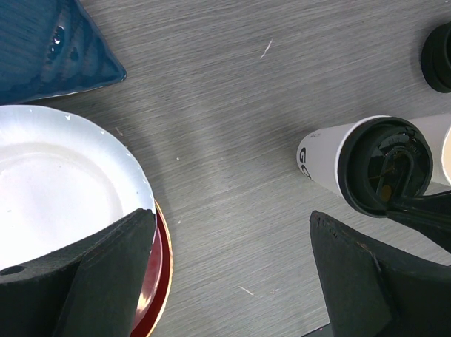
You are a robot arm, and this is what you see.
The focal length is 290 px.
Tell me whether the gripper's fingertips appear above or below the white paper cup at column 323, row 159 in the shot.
The gripper's fingertips appear below the white paper cup at column 323, row 159 in the shot.
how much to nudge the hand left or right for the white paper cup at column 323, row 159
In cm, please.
Roughly 9cm right.
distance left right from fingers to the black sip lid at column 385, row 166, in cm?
12cm right, more or less.
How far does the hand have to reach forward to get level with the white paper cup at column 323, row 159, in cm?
11cm forward.
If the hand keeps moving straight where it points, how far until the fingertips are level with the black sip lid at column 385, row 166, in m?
About 0.08m along the axis.
